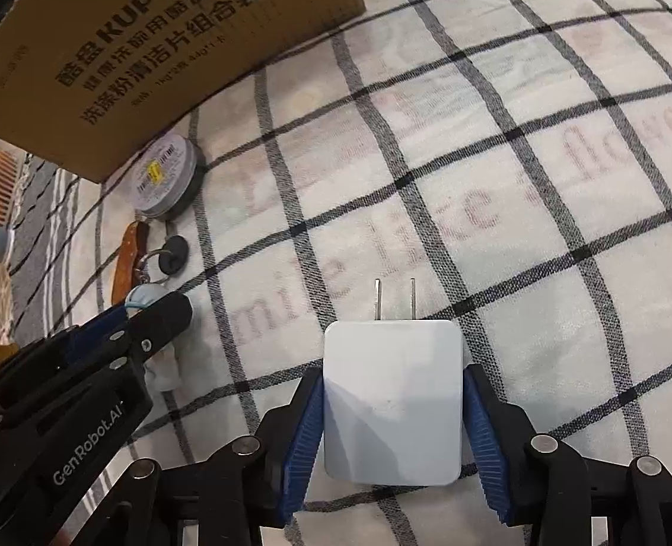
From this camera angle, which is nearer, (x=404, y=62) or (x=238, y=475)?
(x=238, y=475)

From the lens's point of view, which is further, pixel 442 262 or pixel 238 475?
pixel 442 262

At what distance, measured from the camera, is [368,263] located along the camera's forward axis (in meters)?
0.15

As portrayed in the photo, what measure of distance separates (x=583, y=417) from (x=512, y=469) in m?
0.07

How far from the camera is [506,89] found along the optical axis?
14.0 cm

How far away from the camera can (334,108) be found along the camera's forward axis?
171mm

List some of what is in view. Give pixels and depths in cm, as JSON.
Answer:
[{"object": "white wall charger", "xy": [392, 403], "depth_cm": 10.8}, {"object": "checked tablecloth", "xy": [594, 205], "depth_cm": 11.7}]

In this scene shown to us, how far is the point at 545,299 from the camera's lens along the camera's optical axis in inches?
4.68

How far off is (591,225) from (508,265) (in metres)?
0.04

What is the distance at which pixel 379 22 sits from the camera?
17.5 cm

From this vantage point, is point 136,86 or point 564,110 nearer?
point 564,110

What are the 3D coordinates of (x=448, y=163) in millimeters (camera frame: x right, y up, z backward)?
(46, 46, -143)

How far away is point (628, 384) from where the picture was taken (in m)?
0.10

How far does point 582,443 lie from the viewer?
0.10 metres

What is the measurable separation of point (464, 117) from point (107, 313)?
0.19m

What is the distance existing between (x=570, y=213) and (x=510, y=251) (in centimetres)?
3.0

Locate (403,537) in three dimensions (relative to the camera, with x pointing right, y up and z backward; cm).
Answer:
(2.3, -10.8, -11.9)

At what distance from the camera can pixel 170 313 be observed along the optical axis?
0.15 metres
